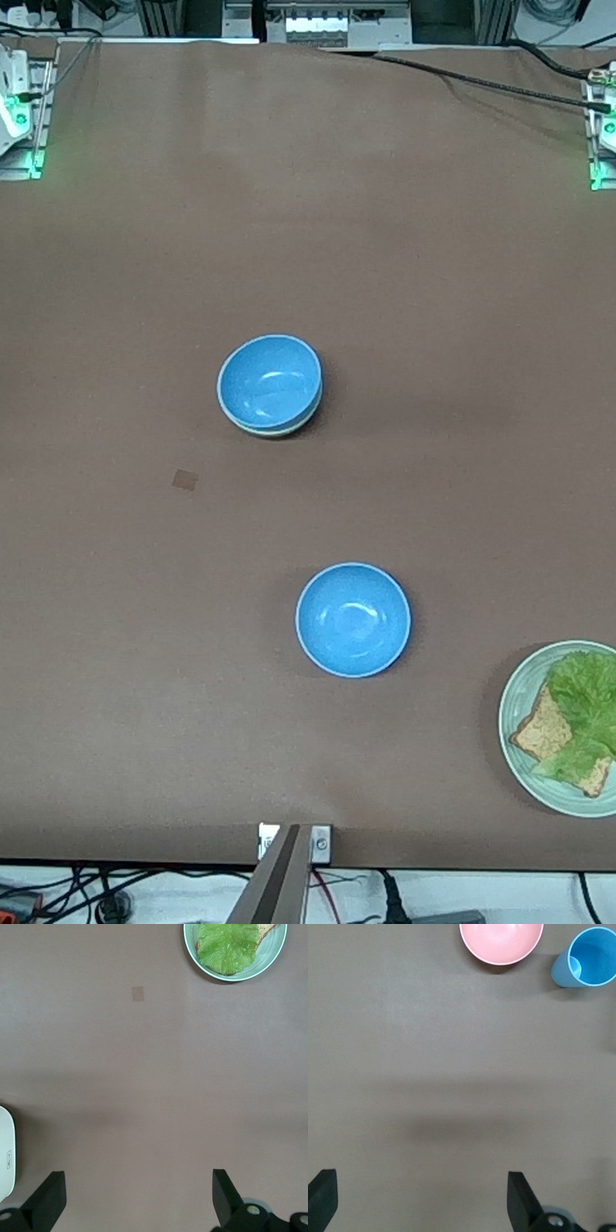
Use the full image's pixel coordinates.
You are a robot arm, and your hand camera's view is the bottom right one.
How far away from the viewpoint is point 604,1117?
58.0cm

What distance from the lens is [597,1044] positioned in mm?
557

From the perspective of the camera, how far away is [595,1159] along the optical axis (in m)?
0.593

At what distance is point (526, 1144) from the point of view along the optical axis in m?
0.580

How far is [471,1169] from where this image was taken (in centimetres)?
58.2

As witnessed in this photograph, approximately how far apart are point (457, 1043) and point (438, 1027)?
0.046 metres

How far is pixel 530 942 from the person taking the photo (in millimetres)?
480

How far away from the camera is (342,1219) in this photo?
58.5 cm

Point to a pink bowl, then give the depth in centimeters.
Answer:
[501, 925], 49.9 centimeters

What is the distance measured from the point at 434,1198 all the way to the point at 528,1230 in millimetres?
525

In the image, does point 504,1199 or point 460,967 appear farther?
point 504,1199

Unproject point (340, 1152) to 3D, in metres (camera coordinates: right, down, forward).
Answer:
(-0.240, 0.147, 0.562)

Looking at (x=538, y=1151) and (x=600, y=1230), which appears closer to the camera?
(x=600, y=1230)

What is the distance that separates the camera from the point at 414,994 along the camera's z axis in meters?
0.523

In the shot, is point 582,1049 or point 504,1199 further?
point 504,1199

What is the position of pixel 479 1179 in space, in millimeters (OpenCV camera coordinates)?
(35, 204, 587)

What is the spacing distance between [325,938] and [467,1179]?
528 mm

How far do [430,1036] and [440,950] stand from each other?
155 mm
